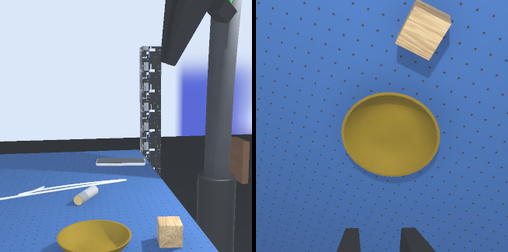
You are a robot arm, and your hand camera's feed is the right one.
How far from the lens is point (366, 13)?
33.1cm

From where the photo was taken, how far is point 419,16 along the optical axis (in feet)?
0.96

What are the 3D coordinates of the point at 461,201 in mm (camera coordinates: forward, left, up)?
(428, -100, -97)

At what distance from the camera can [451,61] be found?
345 millimetres

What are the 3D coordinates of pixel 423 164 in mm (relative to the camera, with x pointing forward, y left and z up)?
(377, -46, -45)

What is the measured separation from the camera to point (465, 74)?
1.147 feet

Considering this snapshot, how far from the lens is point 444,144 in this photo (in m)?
0.39

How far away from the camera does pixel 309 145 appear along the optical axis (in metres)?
0.42

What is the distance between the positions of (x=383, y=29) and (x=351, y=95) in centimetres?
7.9

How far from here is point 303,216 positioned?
483 millimetres

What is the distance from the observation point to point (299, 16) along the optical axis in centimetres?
33.9

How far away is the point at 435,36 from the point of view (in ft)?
0.99

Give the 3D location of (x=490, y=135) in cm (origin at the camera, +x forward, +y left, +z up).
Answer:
(37.9, -11.6, -1.2)
